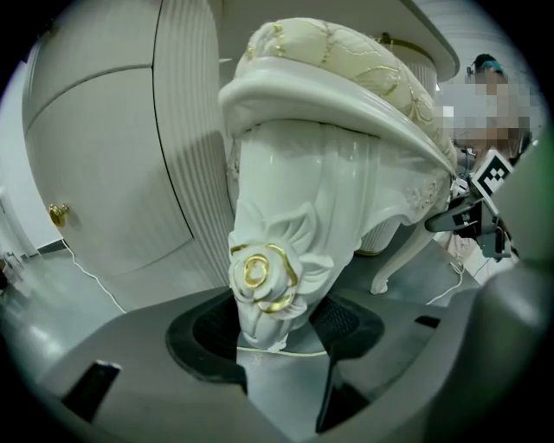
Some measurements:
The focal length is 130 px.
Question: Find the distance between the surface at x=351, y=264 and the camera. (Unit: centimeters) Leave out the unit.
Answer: 46.9

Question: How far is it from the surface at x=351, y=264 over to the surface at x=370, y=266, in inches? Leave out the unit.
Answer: 3.2

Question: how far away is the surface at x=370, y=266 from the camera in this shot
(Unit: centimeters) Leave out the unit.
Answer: 44.9

